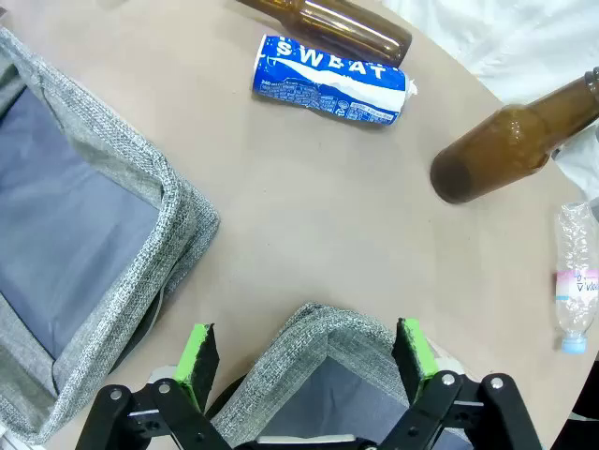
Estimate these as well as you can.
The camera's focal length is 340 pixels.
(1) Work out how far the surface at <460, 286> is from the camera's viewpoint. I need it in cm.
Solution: 28.8 centimeters.
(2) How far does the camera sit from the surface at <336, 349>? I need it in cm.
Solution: 24.8 centimeters.
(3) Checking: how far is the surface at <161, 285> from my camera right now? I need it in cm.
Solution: 19.2 centimeters.
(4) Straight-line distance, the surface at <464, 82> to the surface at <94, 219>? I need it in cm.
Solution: 39.9 centimeters.
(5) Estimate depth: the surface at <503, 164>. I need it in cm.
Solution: 20.8 centimeters.
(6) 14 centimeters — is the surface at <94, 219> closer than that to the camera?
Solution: No.
